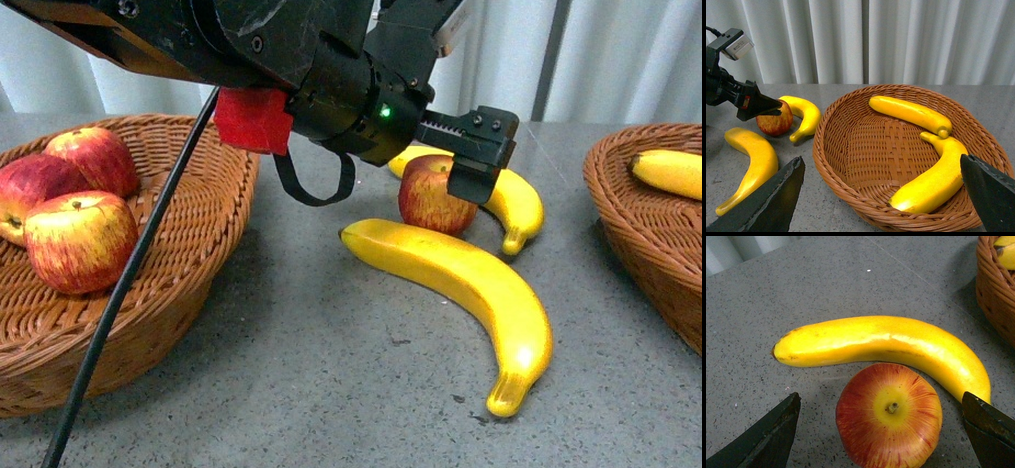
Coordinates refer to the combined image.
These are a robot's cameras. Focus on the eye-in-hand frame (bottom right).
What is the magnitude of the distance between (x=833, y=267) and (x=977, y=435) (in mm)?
255

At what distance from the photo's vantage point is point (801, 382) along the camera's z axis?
0.184 metres

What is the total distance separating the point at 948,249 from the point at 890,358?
0.216m

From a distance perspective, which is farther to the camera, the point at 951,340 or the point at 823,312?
the point at 823,312

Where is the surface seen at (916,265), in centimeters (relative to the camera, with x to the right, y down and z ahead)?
(7.6, -12.2, 26.3)

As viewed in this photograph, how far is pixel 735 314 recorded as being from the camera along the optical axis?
0.754 ft

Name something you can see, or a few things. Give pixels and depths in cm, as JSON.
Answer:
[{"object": "apple", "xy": [889, 414], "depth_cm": 10.7}, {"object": "short banana", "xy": [884, 345], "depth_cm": 16.3}]

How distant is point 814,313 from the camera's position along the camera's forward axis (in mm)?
226

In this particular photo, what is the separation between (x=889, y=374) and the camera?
0.379ft

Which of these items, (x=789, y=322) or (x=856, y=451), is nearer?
(x=856, y=451)

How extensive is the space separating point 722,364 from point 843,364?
4.94 inches

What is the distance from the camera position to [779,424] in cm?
7.7

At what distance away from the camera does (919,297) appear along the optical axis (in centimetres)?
23.4

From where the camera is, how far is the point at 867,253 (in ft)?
0.918

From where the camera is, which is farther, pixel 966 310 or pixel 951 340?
pixel 966 310

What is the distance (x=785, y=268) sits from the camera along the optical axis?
0.882 ft

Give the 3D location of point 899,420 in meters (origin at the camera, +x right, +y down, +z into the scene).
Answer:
(0.021, 0.036, 0.104)

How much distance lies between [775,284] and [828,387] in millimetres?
166
